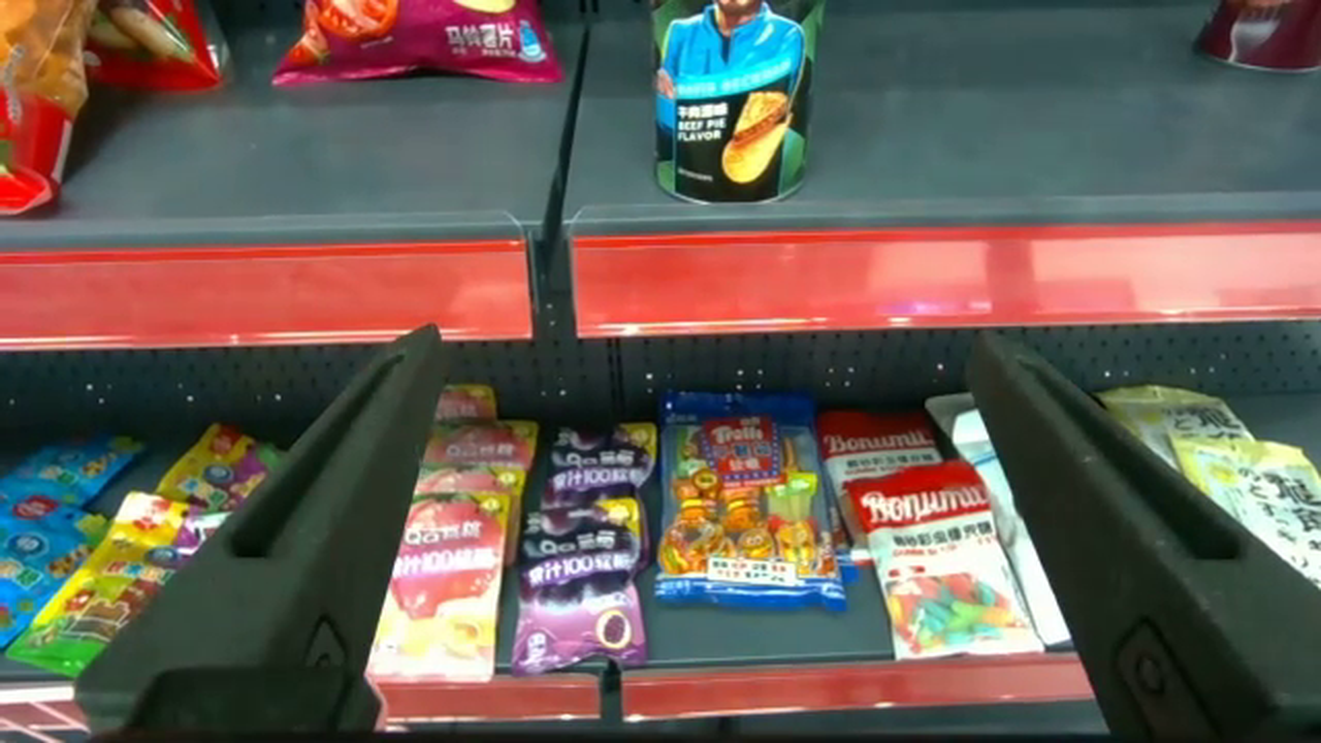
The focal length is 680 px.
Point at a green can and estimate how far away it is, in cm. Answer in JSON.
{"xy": [737, 93], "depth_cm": 24.3}
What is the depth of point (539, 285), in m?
0.268
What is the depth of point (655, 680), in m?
0.531
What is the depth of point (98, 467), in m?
0.699
